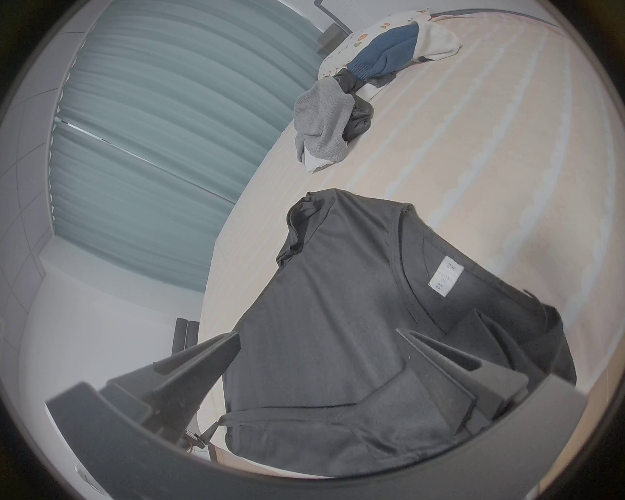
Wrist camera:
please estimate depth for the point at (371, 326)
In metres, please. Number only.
0.160
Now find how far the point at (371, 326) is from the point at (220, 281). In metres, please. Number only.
0.796
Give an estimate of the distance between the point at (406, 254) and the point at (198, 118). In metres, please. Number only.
1.657
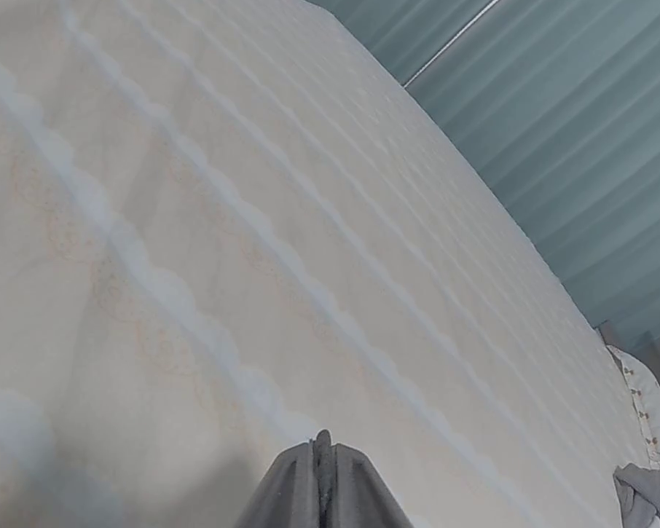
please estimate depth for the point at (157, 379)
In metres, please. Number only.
0.127
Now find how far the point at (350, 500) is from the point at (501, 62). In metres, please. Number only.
1.433
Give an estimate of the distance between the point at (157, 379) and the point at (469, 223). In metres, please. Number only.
0.561
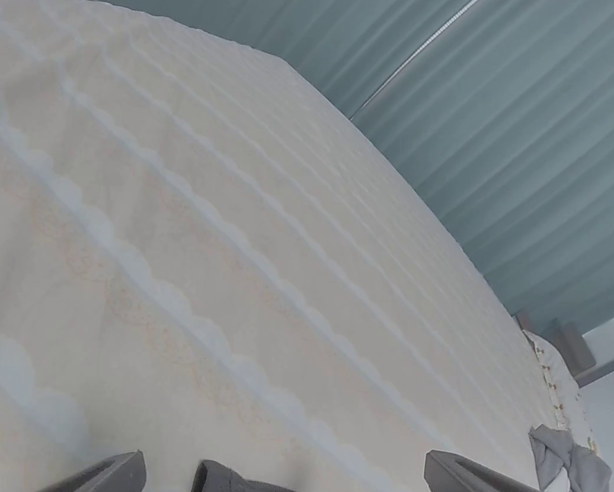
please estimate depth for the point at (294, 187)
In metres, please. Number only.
0.344
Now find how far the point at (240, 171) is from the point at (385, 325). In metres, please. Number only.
0.202
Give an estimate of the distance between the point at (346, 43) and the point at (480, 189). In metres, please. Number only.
0.842
